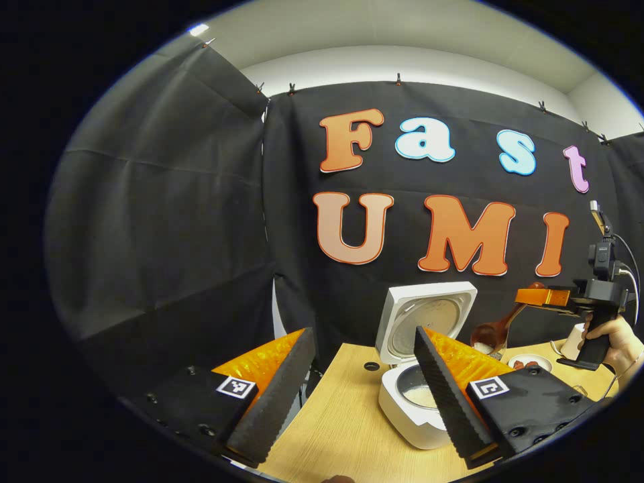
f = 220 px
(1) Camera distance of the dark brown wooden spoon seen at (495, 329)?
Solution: The dark brown wooden spoon seen at (495, 329) sits about 27.4 centimetres away.
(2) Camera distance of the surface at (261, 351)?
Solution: The surface at (261, 351) sits about 11.2 centimetres away.
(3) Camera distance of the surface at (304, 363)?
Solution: The surface at (304, 363) sits about 12.0 centimetres away.
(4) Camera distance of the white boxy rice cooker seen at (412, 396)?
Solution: The white boxy rice cooker seen at (412, 396) sits about 38.0 centimetres away.
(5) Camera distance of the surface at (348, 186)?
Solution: The surface at (348, 186) sits about 80.0 centimetres away.
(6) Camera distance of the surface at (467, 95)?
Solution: The surface at (467, 95) sits about 56.0 centimetres away.
